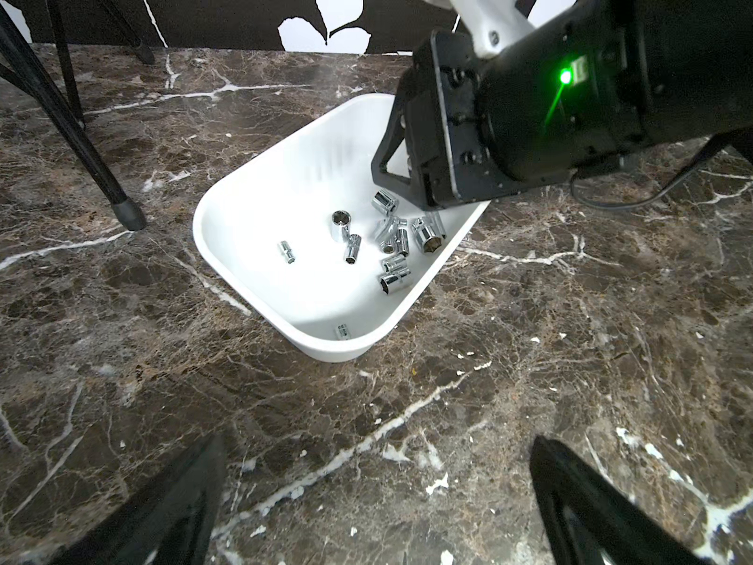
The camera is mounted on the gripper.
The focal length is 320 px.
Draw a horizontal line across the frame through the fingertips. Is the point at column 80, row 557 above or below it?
below

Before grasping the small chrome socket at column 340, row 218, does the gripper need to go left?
yes

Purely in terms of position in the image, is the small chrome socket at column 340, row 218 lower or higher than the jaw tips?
higher

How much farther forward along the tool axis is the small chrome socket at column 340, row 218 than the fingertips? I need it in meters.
0.22

